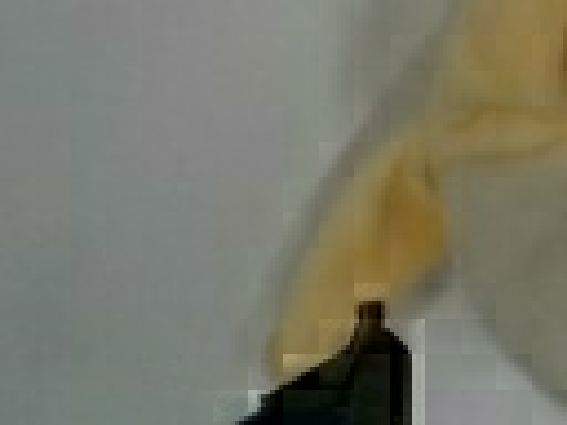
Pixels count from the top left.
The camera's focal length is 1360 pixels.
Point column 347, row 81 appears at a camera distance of 24.8 centimetres.
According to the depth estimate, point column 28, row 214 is 26.1 centimetres from the camera.
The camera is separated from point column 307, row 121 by 25.0 centimetres.
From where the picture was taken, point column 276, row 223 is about 25.1 centimetres away.
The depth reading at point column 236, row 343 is 25.3 centimetres.
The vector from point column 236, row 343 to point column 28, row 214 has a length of 4.5 centimetres.
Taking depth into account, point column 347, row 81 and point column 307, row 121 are 1.0 centimetres apart.
